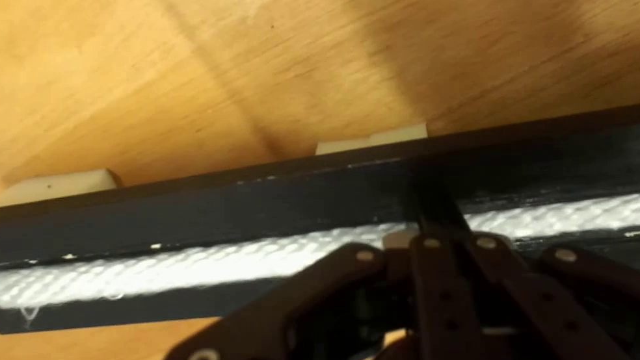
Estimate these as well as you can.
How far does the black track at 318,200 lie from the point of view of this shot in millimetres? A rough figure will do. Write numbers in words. one hundred seventy-nine millimetres
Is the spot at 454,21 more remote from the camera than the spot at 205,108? nope
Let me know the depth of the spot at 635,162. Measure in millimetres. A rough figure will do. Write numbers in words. one hundred fifty millimetres
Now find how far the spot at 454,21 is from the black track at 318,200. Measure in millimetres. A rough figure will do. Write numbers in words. ninety-two millimetres
